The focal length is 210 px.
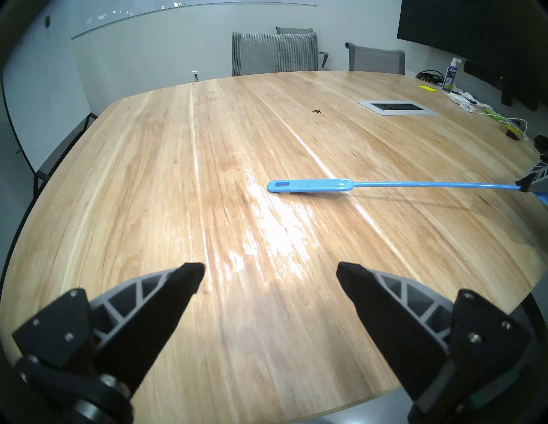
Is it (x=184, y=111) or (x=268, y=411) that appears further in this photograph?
(x=184, y=111)

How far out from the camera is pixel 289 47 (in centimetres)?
97.4

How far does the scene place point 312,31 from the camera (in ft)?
6.76

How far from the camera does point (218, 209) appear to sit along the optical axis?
0.26 m

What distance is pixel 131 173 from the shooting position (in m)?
0.33

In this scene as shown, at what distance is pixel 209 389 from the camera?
13.1 centimetres

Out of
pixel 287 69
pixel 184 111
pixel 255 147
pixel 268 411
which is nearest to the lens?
pixel 268 411

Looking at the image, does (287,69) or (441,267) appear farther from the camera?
(287,69)

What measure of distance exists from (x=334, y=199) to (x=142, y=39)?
8.794 ft

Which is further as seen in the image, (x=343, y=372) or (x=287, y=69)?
(x=287, y=69)

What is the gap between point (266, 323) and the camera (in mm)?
168

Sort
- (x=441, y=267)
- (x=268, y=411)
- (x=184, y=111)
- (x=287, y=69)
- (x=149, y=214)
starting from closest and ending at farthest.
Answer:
(x=268, y=411) < (x=441, y=267) < (x=149, y=214) < (x=184, y=111) < (x=287, y=69)

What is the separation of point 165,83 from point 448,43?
2.57 meters

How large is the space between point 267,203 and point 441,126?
1.817ft

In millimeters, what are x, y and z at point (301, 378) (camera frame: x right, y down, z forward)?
(21, 124, 139)

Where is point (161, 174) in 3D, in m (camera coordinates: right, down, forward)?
(-0.178, -0.058, 0.320)

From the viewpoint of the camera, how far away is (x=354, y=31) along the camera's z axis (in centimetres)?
203.4

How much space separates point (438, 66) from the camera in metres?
1.13

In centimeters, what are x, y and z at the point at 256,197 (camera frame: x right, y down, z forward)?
(-2.2, -1.7, 27.9)

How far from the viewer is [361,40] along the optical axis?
2044 millimetres

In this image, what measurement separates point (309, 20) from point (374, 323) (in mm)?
2980

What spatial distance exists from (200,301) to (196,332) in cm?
2.7

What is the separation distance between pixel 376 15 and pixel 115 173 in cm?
277.5
